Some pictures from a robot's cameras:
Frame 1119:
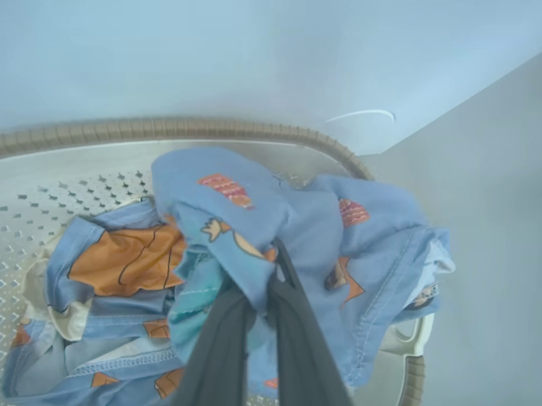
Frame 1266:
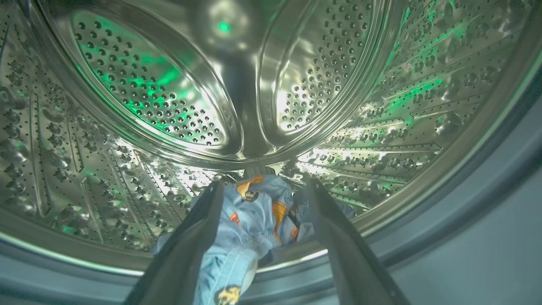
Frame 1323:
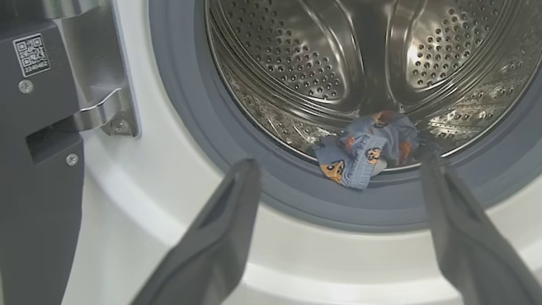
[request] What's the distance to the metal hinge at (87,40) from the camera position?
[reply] about 27.4 cm
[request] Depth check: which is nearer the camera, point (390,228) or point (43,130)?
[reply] point (43,130)
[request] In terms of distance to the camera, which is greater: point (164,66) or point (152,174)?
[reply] point (152,174)
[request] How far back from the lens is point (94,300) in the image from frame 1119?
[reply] about 21.9 cm
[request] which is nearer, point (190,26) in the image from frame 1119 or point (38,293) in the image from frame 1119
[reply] point (190,26) in the image from frame 1119
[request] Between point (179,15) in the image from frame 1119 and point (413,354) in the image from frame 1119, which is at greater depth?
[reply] point (413,354) in the image from frame 1119
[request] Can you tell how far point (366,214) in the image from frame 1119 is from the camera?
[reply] about 18.0 cm
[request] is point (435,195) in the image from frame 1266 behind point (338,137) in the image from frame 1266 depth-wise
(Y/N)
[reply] N
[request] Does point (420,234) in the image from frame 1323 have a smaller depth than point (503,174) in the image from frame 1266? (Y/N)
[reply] N
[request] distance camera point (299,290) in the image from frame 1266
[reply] about 15.3 cm
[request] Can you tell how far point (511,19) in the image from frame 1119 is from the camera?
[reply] about 15.4 cm
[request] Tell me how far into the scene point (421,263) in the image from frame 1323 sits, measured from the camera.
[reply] about 37.9 cm
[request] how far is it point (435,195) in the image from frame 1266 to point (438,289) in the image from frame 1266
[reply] about 5.8 cm
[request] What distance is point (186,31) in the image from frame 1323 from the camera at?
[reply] about 27.2 cm
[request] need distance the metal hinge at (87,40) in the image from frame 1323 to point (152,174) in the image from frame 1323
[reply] about 11.5 cm
